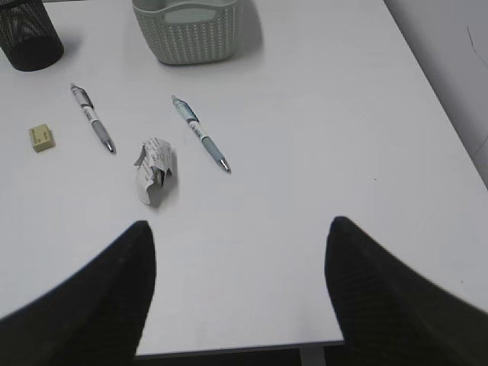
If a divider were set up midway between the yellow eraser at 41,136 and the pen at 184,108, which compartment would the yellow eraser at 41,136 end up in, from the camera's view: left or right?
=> Left
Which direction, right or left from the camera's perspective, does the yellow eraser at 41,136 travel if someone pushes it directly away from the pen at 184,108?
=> Left
